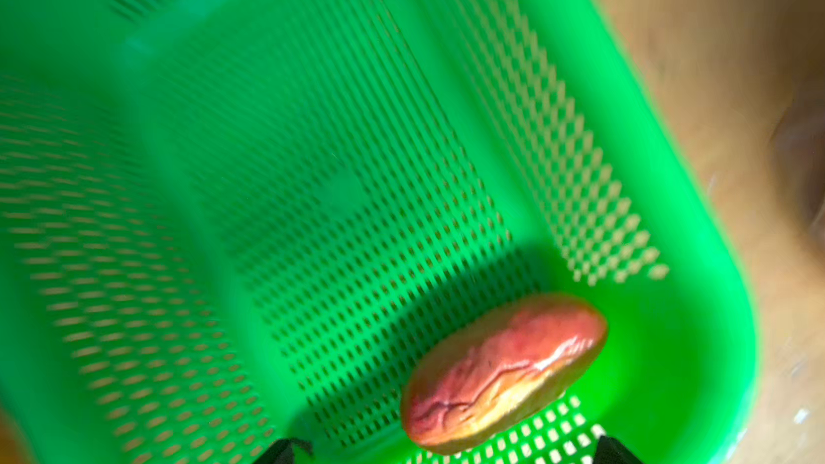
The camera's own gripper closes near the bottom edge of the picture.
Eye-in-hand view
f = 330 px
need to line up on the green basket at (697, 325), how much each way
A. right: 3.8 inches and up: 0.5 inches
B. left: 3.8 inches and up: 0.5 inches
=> A. right: 3.8 inches and up: 0.5 inches
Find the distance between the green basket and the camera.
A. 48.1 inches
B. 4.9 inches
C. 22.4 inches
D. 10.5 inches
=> B. 4.9 inches
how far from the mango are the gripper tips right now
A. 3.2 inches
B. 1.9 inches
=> A. 3.2 inches
